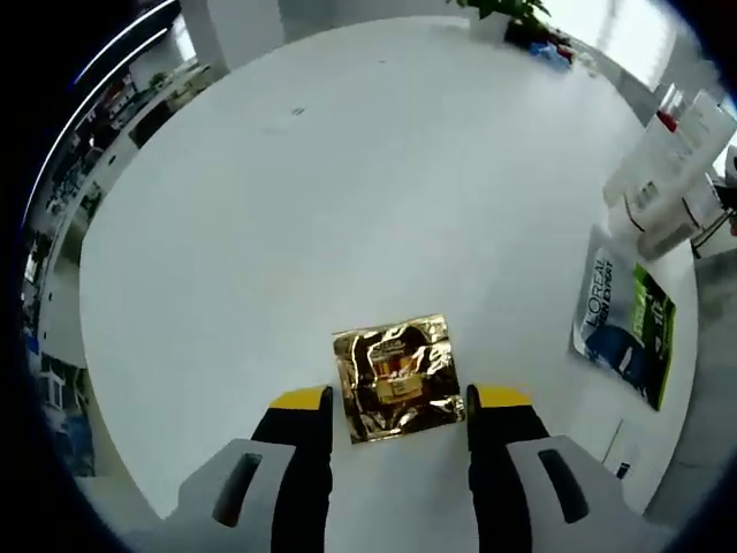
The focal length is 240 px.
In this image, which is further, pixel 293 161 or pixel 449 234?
pixel 293 161

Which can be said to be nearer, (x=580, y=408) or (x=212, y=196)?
(x=580, y=408)

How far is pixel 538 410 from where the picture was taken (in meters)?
0.112

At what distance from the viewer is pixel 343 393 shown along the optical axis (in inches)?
4.73

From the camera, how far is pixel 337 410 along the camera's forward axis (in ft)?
0.384

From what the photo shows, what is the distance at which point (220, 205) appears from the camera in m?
0.172

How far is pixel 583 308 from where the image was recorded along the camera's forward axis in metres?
0.133

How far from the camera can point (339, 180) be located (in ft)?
0.568

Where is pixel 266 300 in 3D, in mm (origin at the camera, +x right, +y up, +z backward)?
(-80, -10, -140)

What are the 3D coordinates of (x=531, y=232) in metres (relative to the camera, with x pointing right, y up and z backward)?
(0.102, 0.038, -0.155)

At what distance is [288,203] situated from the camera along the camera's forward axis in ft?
0.547

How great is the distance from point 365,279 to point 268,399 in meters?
0.094

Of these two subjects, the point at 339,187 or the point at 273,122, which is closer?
the point at 339,187

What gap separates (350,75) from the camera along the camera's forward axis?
0.853ft

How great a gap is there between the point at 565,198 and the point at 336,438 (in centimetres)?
25.2

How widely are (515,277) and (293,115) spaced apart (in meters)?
0.284

